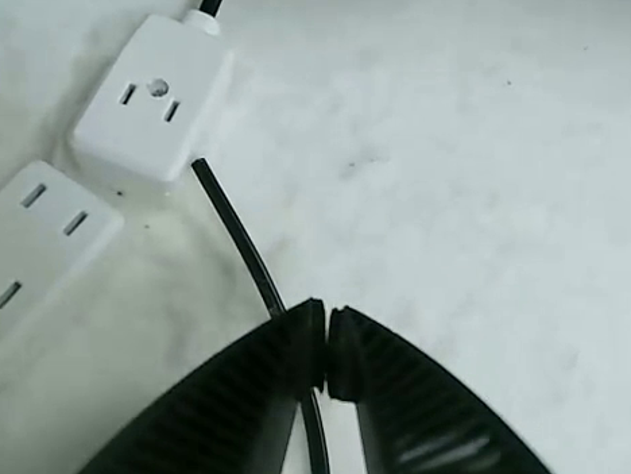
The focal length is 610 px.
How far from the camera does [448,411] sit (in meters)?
0.100

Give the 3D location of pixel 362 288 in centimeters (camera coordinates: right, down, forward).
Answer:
(1.4, 1.6, 18.5)

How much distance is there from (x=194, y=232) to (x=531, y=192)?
0.374ft

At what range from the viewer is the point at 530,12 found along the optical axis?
0.238m

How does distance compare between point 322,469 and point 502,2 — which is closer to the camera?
point 322,469

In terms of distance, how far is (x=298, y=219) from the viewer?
0.189 meters

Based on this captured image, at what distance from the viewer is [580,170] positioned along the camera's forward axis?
21.6 cm

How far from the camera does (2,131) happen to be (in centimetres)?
18.6

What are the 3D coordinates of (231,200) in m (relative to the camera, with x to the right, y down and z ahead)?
(-0.026, -0.011, 0.187)

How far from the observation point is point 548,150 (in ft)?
0.708

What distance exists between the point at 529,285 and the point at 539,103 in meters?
0.072

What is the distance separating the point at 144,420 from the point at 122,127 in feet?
0.310

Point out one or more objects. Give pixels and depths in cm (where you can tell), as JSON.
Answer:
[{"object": "black cord", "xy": [235, 223]}, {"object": "single socket", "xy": [153, 104], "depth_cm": 17.3}]

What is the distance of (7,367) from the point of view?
0.153 meters

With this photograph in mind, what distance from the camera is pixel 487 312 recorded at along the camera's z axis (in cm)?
18.9

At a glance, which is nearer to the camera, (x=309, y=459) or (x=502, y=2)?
(x=309, y=459)

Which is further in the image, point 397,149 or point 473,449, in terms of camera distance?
point 397,149

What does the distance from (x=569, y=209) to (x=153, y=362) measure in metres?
0.145
